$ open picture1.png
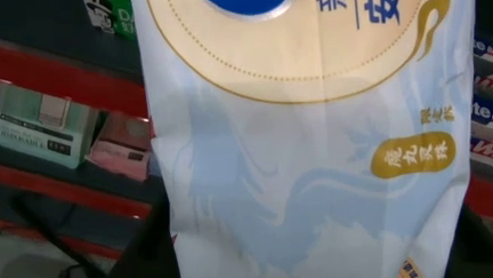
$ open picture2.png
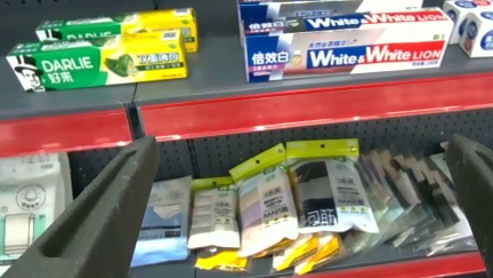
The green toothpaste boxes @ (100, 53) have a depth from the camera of 41.8 cm.
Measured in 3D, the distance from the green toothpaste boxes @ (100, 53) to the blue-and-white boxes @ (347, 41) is 26.0 cm.
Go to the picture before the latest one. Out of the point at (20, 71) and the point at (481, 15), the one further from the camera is the point at (481, 15).
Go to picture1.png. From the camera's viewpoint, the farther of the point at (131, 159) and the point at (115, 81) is the point at (131, 159).
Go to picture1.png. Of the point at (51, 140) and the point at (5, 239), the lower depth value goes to the point at (51, 140).
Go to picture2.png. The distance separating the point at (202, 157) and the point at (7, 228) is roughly 38.2 cm.
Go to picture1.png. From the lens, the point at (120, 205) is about 73.9 cm away.
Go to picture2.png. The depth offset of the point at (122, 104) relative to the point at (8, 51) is -11.4 cm.
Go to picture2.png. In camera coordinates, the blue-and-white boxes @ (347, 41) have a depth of 39.7 cm.
